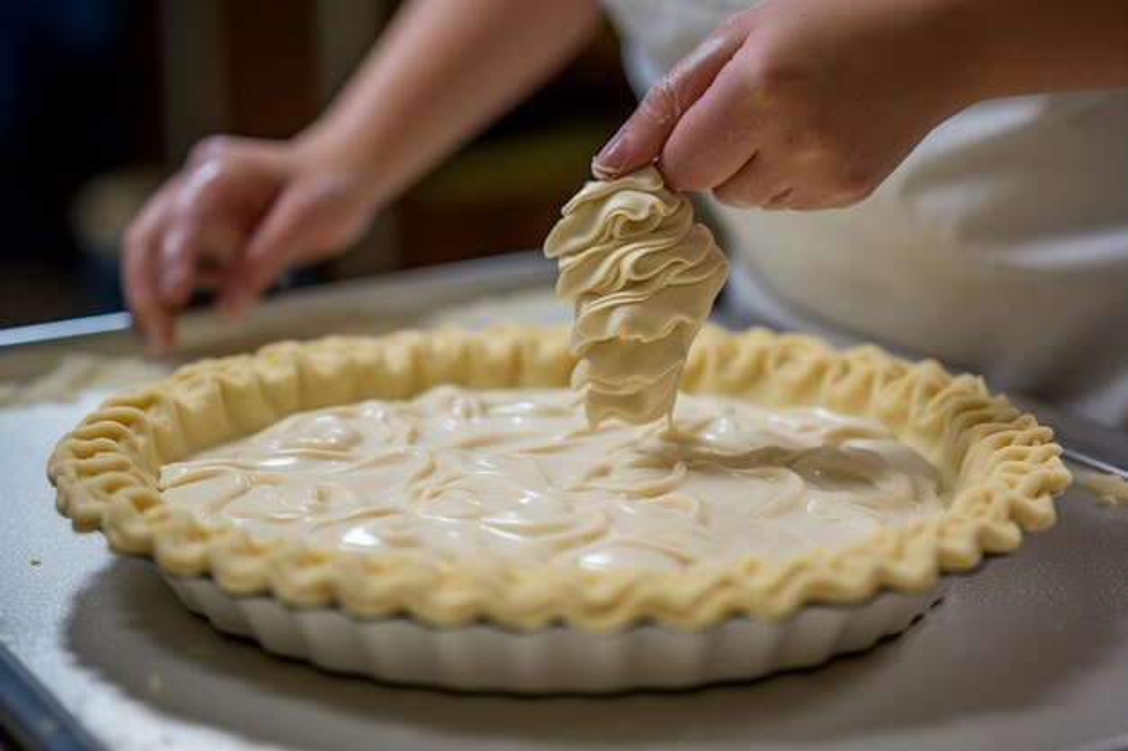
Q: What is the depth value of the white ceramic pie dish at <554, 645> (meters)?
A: Approximately 0.537 m.
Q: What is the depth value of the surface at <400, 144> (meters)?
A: Approximately 0.913 m.
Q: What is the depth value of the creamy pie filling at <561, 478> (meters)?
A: Approximately 0.634 m.
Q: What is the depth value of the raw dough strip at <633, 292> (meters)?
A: Approximately 0.628 m.
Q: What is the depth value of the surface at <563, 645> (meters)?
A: Approximately 0.537 m.
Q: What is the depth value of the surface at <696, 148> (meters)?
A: Approximately 0.602 m.
